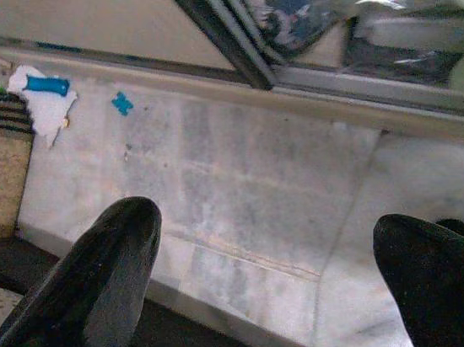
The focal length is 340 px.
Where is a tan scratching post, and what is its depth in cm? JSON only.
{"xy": [1, 177], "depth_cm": 85.2}
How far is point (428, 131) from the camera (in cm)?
58.3
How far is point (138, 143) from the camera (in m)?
0.82
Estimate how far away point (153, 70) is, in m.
0.77
